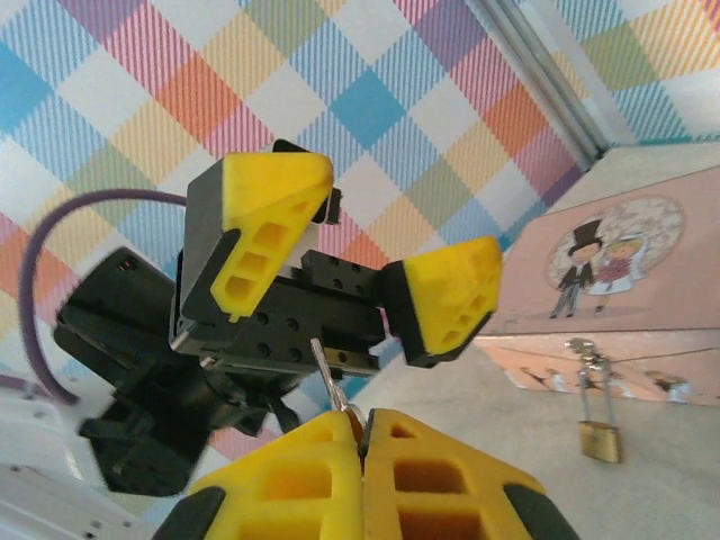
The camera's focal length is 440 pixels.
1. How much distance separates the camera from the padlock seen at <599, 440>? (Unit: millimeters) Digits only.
336
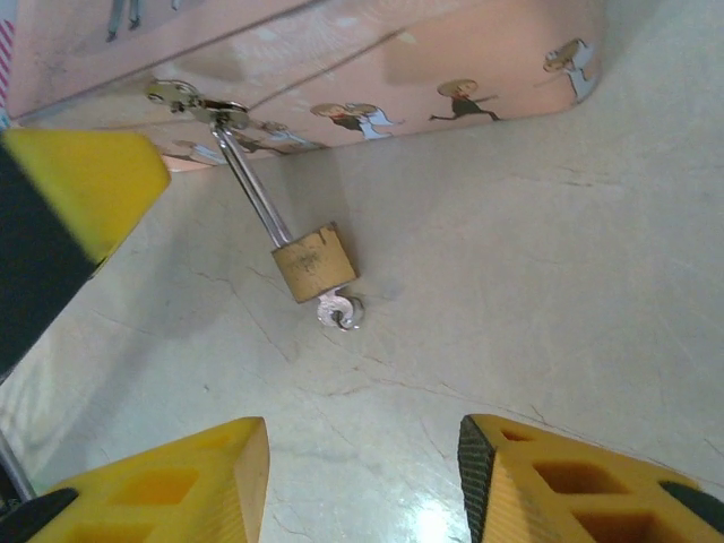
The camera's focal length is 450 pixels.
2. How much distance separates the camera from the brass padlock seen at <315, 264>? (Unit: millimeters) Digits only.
182
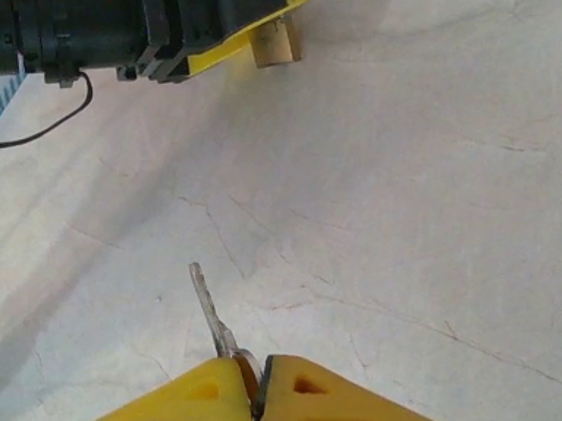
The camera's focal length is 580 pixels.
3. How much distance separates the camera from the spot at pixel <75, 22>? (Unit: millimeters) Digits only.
255
